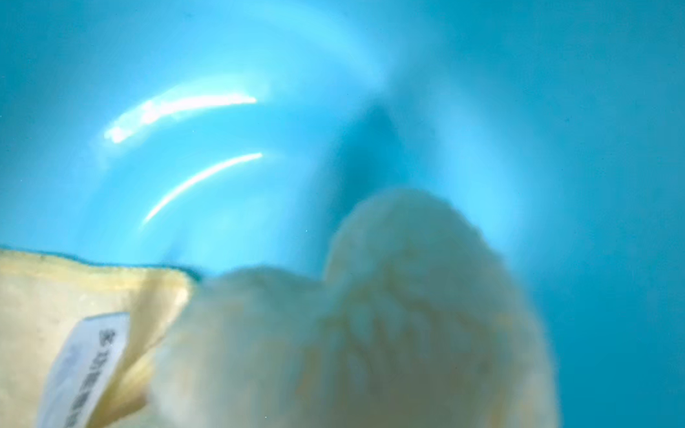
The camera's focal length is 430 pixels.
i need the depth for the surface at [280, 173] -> 5.4 in.
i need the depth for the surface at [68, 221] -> 5.2 in.
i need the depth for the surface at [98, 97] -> 4.9 in.
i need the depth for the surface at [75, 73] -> 4.8 in.
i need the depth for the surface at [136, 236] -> 5.5 in.
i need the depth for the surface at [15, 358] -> 5.0 in.
